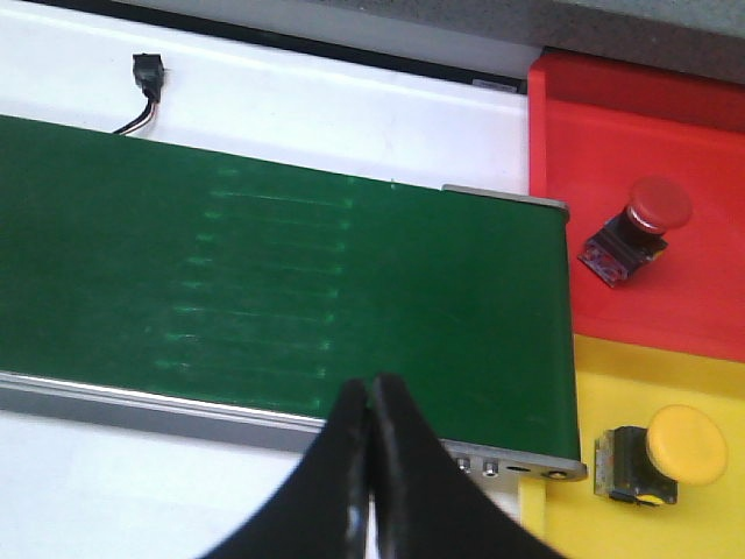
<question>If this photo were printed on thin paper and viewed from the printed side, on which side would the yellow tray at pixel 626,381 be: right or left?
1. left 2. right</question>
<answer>2</answer>
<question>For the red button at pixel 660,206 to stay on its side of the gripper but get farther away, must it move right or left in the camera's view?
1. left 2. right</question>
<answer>2</answer>
